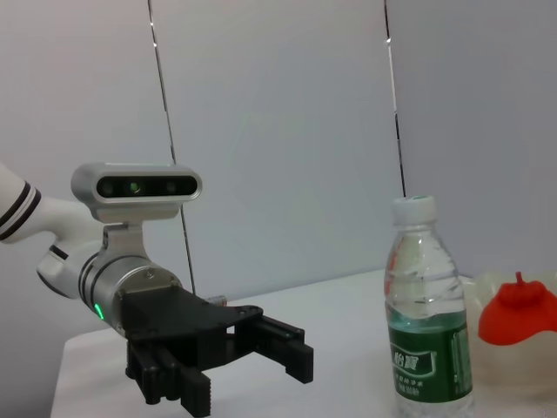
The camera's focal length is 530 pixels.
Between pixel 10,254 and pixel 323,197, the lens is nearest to pixel 10,254.
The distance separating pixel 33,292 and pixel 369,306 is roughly 495 mm.
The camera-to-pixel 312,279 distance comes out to 928 mm.
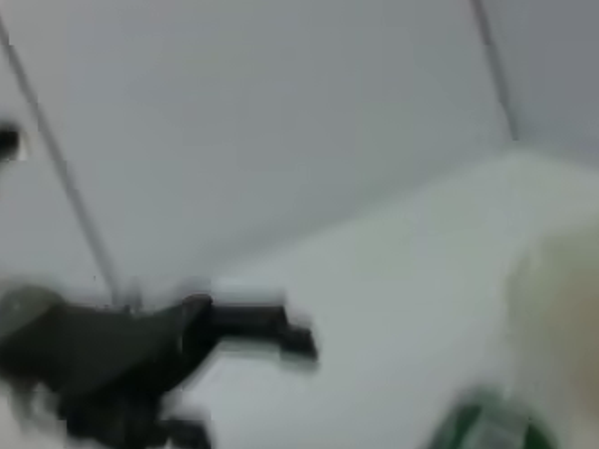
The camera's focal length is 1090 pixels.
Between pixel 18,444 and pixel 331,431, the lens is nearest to pixel 331,431.
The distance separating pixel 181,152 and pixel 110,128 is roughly 64 mm.
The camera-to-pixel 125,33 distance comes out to 903 mm.
